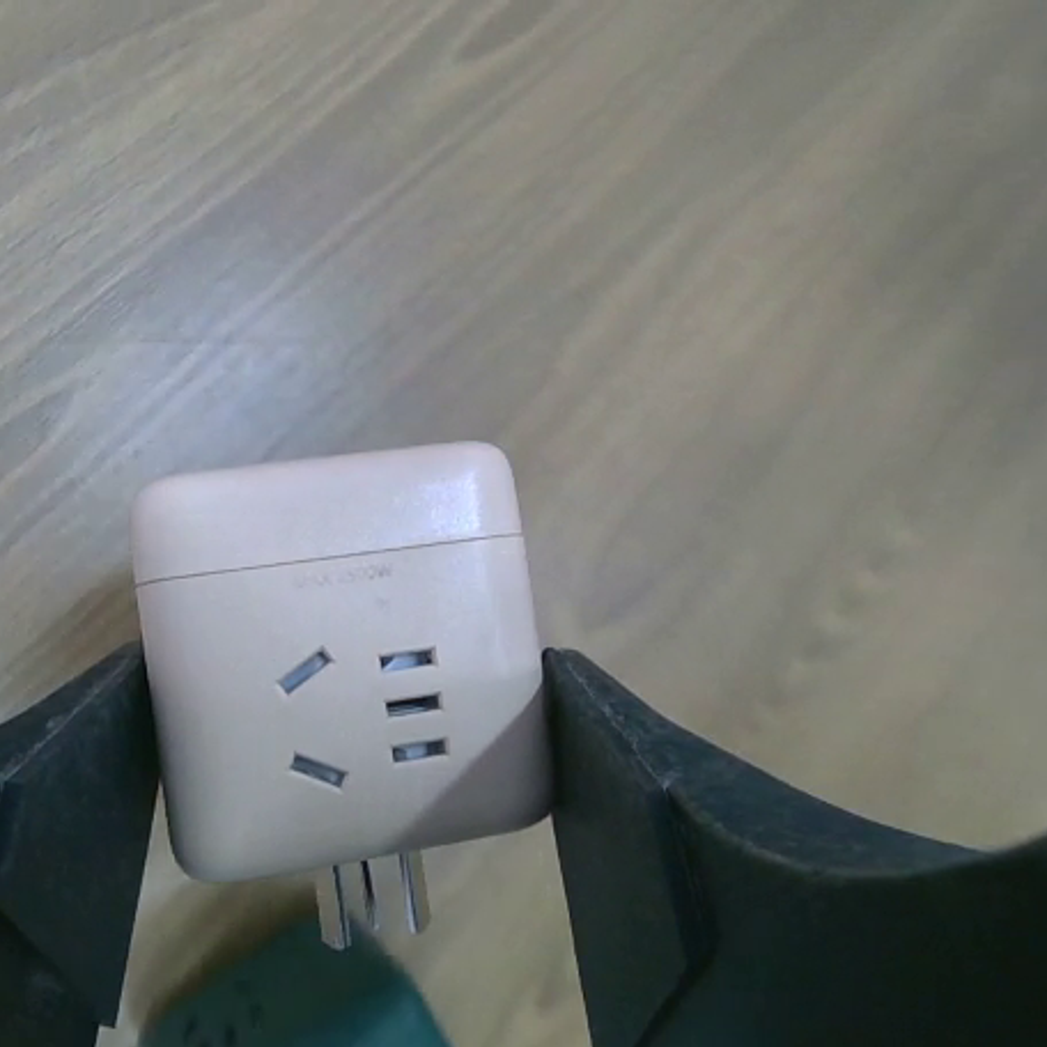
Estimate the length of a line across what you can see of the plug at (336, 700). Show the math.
Real size ≈ 5.4 cm
Edge pixels: (156, 724), (541, 674)
Size in the image = √((541 − 156)² + (724 − 674)²) = 388 px
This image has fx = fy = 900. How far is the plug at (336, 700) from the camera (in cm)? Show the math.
Depth = focal length × real size / size in the image = 900 × 5.4 / 388 = 12.5 cm
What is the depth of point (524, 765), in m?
0.127
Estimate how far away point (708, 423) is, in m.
0.281
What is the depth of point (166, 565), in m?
0.122
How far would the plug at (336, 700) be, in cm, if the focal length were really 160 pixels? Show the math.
Depth = focal length × real size / size in the image = 160 × 5.4 / 388 = 2.2 cm
